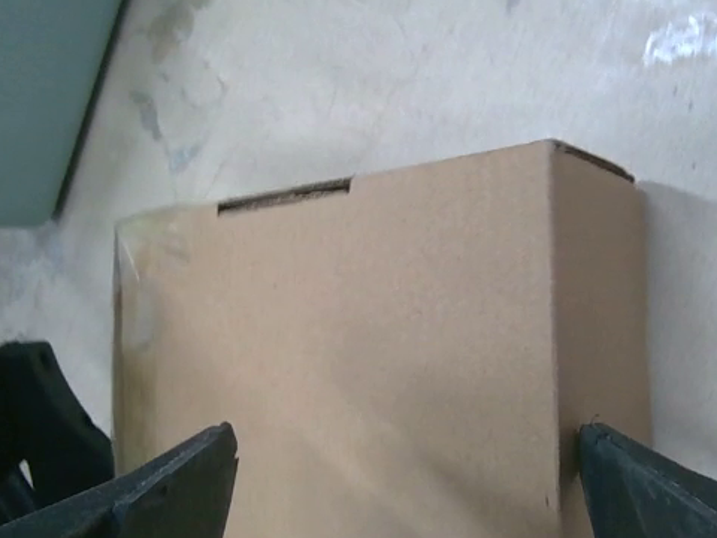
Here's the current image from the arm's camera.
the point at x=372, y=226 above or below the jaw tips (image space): above
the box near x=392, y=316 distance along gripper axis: 3.2cm
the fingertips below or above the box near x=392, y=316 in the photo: below
